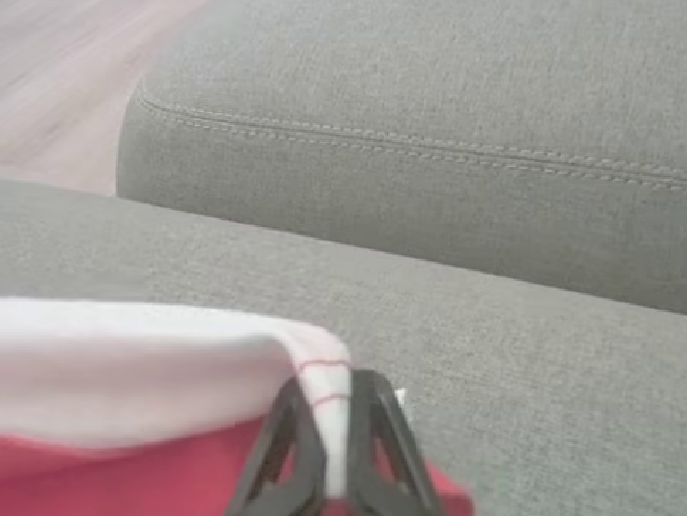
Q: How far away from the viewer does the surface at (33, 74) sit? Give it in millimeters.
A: 1352 millimeters.
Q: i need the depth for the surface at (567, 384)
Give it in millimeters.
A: 197 millimeters.
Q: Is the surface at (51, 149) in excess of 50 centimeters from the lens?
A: Yes.
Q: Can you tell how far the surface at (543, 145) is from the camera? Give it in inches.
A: 14.5 inches.
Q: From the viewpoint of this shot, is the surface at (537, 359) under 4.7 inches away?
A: No.
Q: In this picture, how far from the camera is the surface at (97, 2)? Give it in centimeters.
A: 161.1 centimeters.
